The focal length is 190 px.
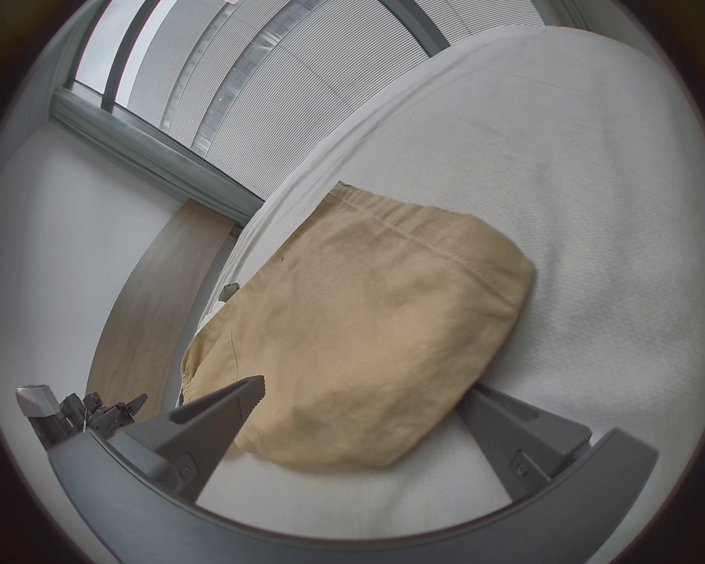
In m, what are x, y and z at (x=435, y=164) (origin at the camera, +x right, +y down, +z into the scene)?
(0.068, -0.096, 0.132)

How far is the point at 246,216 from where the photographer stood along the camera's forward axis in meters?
1.172

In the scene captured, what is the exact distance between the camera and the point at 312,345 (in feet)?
0.398

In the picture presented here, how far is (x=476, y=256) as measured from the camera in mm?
66

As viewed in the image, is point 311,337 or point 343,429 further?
point 311,337

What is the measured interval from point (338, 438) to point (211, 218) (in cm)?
147.8

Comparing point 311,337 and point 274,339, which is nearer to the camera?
point 311,337

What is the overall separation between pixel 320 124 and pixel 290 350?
111.2 centimetres

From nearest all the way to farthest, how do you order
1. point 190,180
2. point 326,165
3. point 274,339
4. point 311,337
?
point 311,337, point 274,339, point 326,165, point 190,180

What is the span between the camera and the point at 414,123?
7.58 inches

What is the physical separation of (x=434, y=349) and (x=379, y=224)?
0.099m

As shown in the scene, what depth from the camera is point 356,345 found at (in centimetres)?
9.3

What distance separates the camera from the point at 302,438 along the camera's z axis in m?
0.080

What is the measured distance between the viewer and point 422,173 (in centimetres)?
13.9

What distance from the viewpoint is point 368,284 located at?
11.2 centimetres

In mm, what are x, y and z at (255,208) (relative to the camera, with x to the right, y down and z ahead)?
(-647, -501, 1148)

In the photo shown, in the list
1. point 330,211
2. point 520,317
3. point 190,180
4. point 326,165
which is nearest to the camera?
point 520,317

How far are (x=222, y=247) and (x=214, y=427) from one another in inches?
55.10

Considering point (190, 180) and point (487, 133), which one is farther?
point (190, 180)

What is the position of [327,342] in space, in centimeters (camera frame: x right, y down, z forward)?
(-1.5, 3.6, 11.2)

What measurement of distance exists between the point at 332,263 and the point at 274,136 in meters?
1.139

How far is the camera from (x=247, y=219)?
1.186 m
